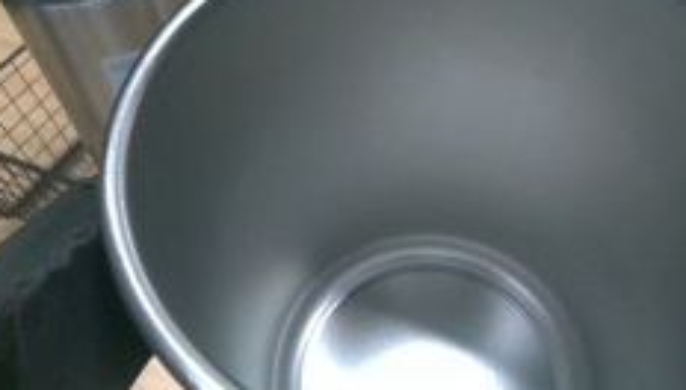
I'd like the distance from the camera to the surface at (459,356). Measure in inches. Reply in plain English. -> From the lens, the surface at (459,356) is about 4.6 inches away.
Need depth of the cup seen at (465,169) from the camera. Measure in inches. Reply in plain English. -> Along the camera's viewing axis, the cup seen at (465,169) is 4.6 inches out.
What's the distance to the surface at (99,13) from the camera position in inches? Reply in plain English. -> The camera is separated from the surface at (99,13) by 9.8 inches.
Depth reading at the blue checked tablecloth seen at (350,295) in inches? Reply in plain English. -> There isn't a blue checked tablecloth in this view.
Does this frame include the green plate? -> no
